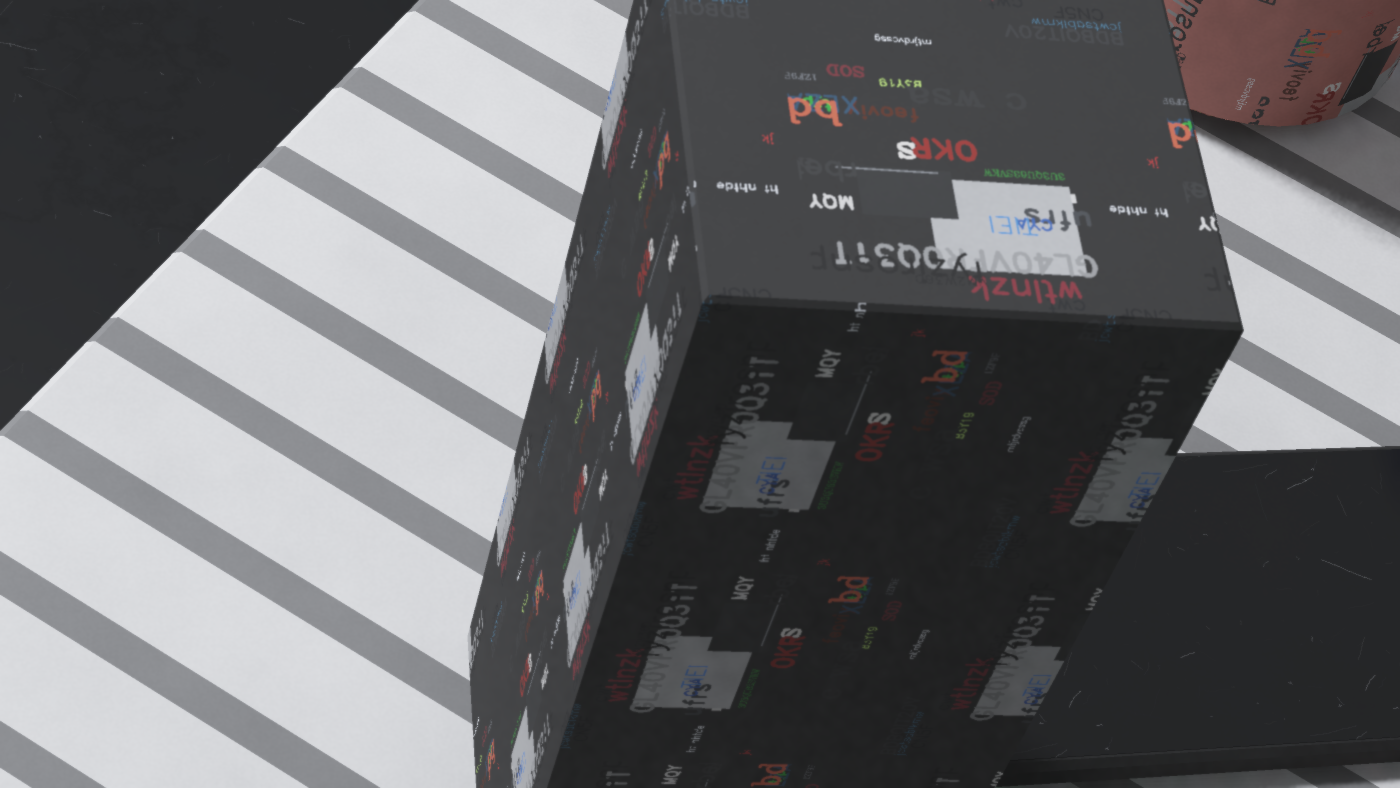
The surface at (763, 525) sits forty-five centimetres from the camera.
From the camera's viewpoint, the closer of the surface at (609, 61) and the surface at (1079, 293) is the surface at (1079, 293).
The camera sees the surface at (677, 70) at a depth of forty-three centimetres.
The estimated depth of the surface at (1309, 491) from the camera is sixty-six centimetres.
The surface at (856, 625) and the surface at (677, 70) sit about ten centimetres from each other.
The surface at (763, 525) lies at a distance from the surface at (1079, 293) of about six centimetres.
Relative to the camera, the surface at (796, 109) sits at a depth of forty-three centimetres.
